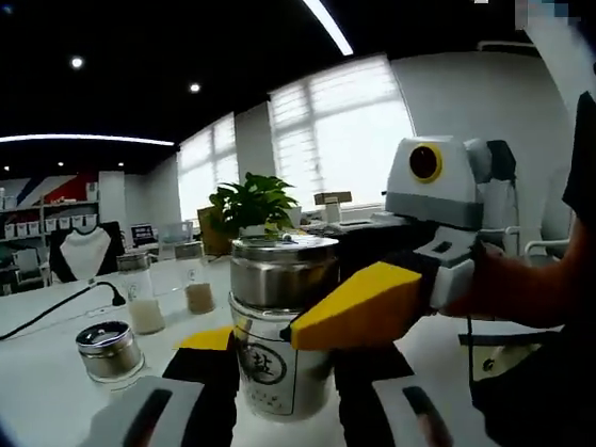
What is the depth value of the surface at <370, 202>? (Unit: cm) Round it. roughly 226 centimetres
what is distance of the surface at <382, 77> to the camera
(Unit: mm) roughly 2022 millimetres
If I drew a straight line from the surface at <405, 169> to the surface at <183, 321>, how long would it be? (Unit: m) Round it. roughly 0.37 metres
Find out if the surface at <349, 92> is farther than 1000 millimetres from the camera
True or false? true
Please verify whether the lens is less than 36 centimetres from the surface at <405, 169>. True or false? true
